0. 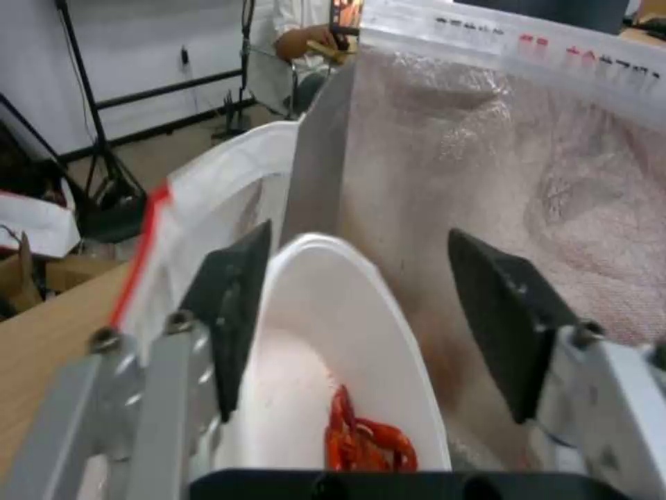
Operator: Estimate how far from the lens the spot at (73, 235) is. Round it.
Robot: around 5 feet
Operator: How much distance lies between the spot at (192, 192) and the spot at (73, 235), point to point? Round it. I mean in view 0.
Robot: around 6 feet
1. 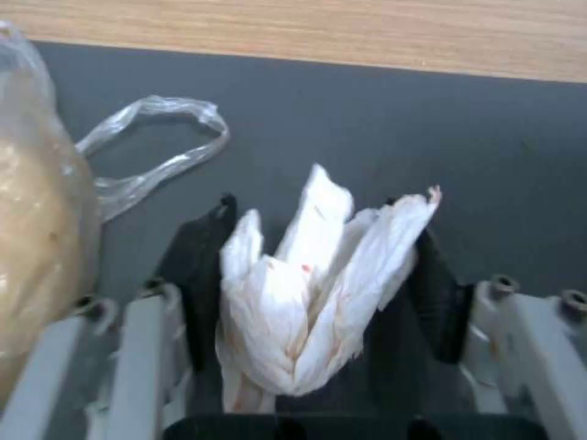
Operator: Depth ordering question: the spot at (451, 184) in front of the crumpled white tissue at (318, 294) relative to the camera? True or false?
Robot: false
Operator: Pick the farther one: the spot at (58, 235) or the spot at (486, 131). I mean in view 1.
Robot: the spot at (486, 131)
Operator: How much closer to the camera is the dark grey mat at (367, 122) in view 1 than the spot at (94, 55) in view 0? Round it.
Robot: 7 feet
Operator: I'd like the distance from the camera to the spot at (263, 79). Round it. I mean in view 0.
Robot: around 7 feet
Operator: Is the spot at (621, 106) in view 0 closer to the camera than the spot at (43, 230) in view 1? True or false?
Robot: false
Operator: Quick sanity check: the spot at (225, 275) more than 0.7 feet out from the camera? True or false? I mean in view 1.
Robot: false
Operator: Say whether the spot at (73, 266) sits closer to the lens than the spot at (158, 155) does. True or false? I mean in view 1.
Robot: true
